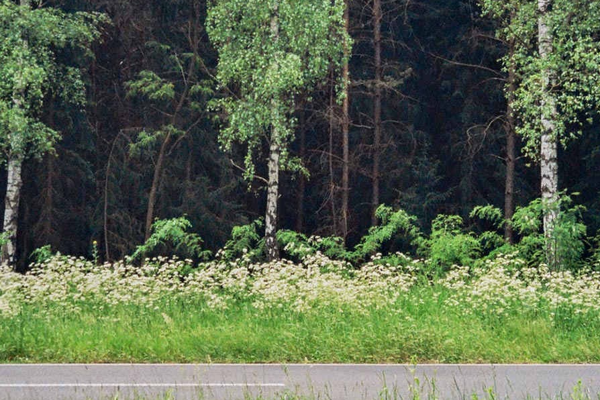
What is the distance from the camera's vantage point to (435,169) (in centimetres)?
2995

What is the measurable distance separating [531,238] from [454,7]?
690 inches

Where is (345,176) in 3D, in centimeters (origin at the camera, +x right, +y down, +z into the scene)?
(172, -95, 2758)

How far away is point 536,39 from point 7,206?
15.0 meters

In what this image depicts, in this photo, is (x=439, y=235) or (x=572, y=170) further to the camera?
(x=572, y=170)

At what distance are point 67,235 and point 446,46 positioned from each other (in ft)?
58.8

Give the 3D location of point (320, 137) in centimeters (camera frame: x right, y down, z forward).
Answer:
(86, -277, 3105)

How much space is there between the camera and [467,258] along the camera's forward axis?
15.5 m

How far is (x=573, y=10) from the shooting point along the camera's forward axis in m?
15.8

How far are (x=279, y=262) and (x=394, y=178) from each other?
1731 centimetres

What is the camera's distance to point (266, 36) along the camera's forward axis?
19.0 meters

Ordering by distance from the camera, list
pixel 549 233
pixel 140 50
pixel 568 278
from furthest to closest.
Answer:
pixel 140 50
pixel 549 233
pixel 568 278

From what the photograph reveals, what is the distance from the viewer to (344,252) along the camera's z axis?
1593 centimetres

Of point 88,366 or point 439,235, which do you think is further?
point 439,235

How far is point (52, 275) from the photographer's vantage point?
11.9 metres

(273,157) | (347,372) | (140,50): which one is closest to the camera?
(347,372)

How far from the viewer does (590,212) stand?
2780cm

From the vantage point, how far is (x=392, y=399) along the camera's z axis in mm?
6663

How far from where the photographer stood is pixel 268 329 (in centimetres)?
1007

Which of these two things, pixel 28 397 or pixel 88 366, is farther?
pixel 88 366

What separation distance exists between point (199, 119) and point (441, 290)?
56.1 feet

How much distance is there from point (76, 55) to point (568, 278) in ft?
59.1

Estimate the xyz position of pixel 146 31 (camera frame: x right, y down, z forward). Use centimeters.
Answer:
(-598, -659, 2734)
